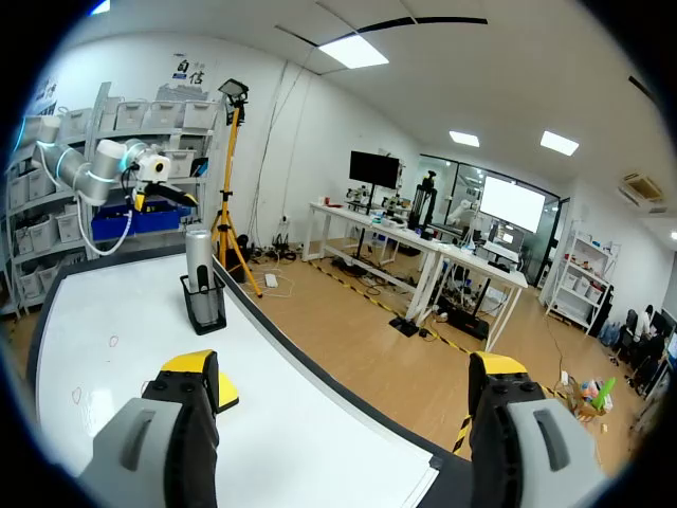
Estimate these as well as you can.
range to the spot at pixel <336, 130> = 3.04 m
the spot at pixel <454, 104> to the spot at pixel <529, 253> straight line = 3.79 m
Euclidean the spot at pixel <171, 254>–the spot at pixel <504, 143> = 4.87 m
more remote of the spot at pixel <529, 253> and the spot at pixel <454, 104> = The spot at pixel <529, 253>
